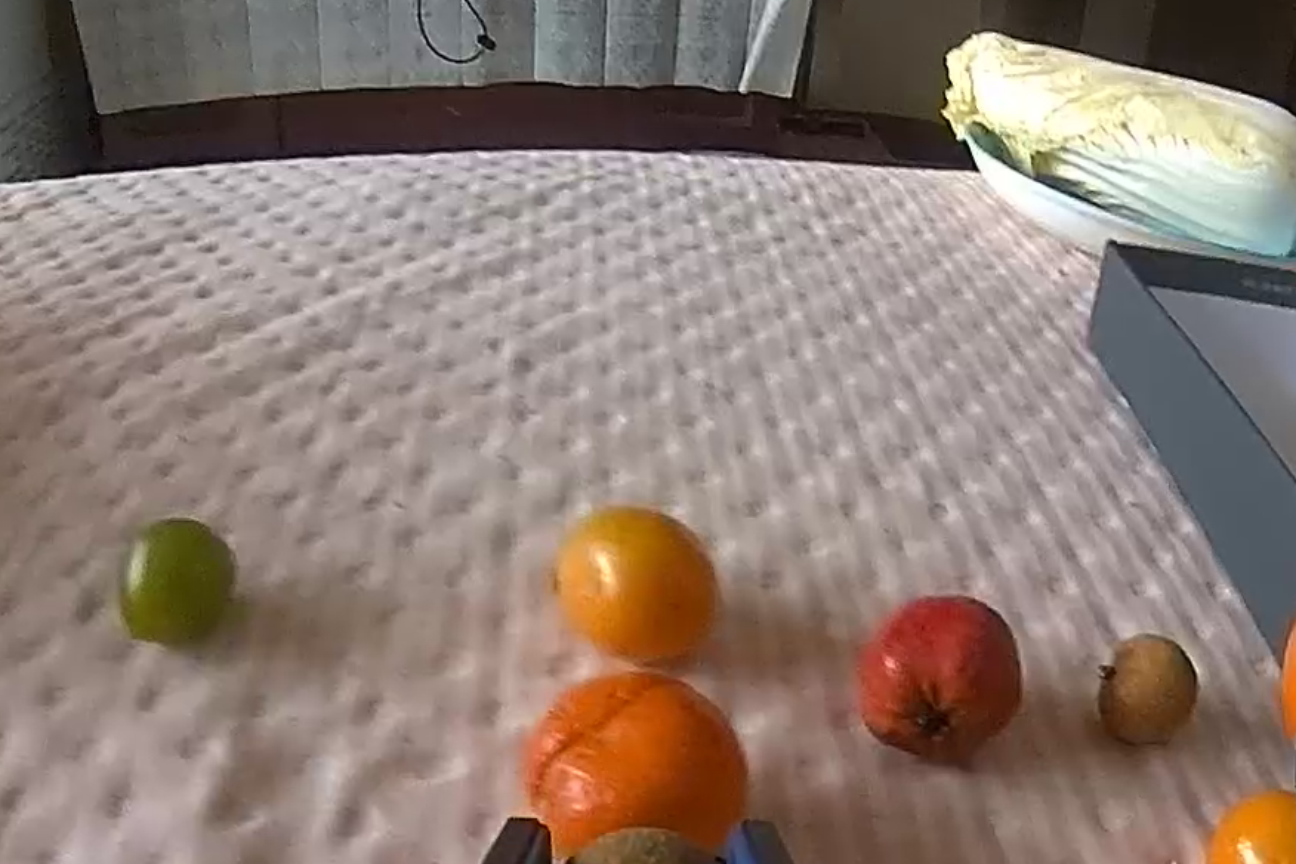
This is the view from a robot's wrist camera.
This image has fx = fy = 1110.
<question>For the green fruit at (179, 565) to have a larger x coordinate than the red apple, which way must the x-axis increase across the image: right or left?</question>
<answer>Left</answer>
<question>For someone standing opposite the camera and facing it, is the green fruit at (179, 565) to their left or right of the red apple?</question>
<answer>Right</answer>
